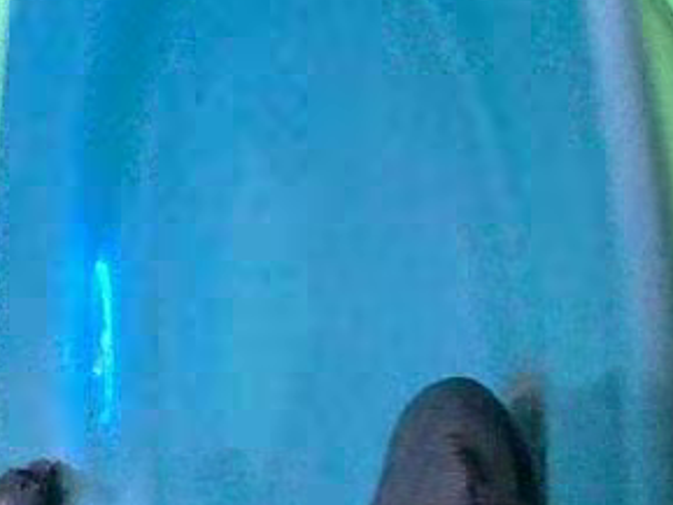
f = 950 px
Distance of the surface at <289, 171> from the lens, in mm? Approx. 149 mm.
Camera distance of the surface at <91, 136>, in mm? Approx. 211 mm.
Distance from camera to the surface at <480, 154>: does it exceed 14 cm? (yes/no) No.
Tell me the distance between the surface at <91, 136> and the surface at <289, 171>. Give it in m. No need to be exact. Approx. 0.08 m.
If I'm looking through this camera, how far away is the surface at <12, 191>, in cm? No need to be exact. Approx. 22 cm.
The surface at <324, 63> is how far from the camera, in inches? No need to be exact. Approx. 5 in.
